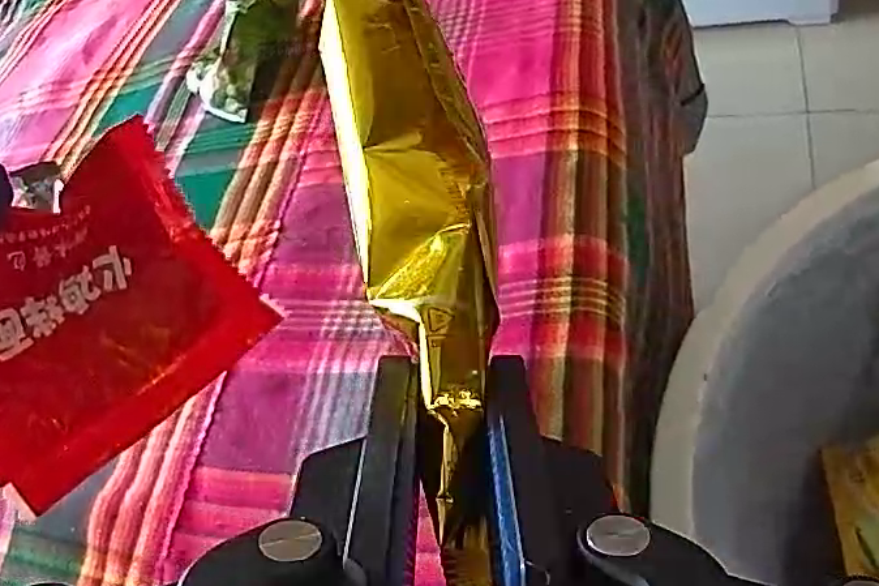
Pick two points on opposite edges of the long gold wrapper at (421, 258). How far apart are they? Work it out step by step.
Physical span: about 2.1 cm
Edges: (361, 269), (494, 245)
Apparent span = sqrt((494 - 361)^2 + (269 - 245)^2) = 135 px
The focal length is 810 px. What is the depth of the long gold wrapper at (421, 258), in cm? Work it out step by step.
Depth = focal length * physical span / apparent span = 810 * 2.1 / 135 = 12.6 cm
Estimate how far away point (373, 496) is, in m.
0.087
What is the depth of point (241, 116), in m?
0.339
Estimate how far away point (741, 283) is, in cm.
24.6
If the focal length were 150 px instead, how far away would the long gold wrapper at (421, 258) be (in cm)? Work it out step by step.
Depth = focal length * physical span / apparent span = 150 * 2.1 / 135 = 2.3 cm
